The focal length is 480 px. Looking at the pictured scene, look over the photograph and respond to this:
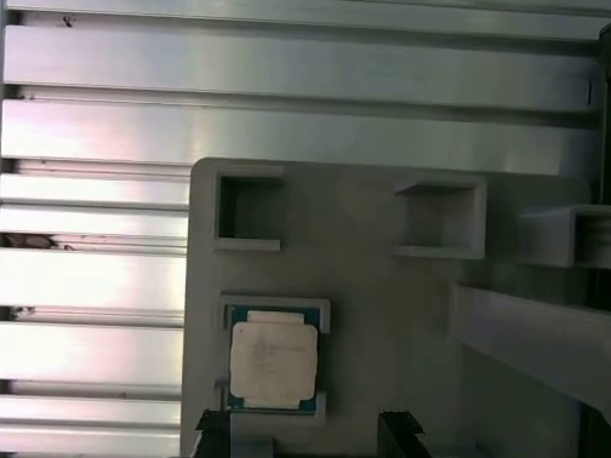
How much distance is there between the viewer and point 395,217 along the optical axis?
0.845 feet

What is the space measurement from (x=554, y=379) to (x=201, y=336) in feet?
0.531

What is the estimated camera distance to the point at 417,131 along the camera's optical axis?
266 mm

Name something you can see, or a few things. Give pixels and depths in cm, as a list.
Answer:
- post (557, 341): 16.3 cm
- cpu (274, 364): 23.7 cm

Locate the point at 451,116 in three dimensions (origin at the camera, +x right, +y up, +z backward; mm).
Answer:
(80, 61, -269)

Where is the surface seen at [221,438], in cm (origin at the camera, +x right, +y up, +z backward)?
(-2.2, -5.5, -12.3)

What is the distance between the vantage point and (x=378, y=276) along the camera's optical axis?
0.256 meters

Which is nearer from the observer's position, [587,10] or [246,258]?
[246,258]

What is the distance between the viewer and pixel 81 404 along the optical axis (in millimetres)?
249

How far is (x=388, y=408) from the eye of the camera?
0.257m

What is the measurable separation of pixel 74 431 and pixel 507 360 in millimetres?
222

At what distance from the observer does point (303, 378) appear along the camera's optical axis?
0.238 meters

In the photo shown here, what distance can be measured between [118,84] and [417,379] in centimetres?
22.5

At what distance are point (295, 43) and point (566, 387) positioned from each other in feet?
0.671

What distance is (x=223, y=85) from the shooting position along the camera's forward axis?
25.7cm

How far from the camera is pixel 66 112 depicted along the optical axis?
0.818 feet
